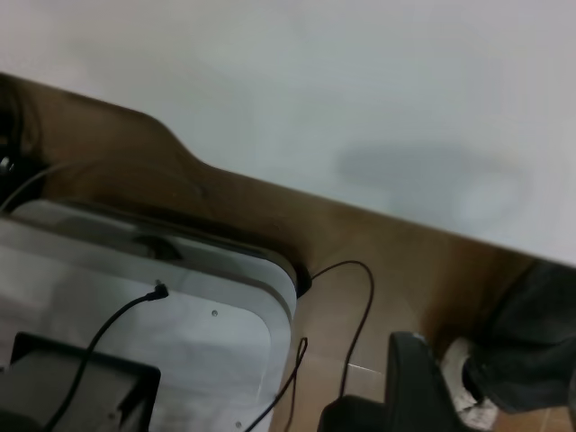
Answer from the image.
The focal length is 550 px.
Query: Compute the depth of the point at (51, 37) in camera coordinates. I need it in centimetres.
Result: Close to 42.1 centimetres.
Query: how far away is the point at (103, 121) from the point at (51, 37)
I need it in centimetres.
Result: roughly 96.4 centimetres
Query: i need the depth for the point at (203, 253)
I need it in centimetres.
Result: It's about 93.6 centimetres away.
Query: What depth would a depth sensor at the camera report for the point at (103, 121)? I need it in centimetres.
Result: It's 134.3 centimetres away.
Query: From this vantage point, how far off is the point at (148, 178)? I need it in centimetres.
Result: About 136.0 centimetres from the camera.
